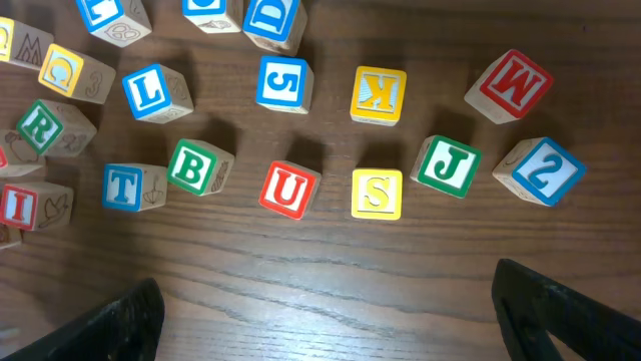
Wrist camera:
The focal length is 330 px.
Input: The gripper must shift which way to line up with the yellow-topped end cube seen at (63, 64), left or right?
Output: left
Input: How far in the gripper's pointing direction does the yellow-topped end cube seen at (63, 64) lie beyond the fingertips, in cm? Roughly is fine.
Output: 17
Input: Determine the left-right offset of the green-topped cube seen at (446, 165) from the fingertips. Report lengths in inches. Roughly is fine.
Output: right: 3
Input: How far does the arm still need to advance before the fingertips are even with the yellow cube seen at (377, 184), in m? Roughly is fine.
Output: 0.11
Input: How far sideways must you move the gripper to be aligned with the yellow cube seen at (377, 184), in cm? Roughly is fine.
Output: right: 4
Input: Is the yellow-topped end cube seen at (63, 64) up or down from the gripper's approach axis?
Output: up
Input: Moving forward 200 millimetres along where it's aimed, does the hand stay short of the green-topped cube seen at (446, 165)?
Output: no
